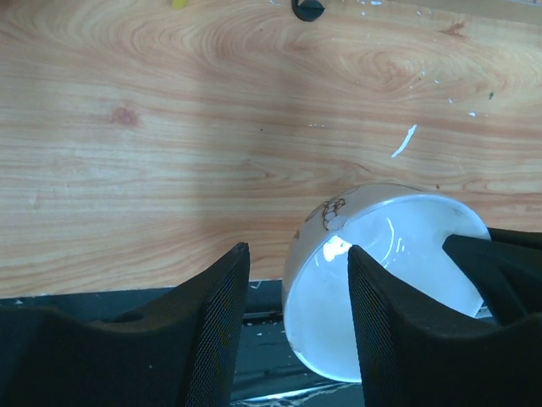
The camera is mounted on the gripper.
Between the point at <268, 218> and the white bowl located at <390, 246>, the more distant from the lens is the point at <268, 218>.
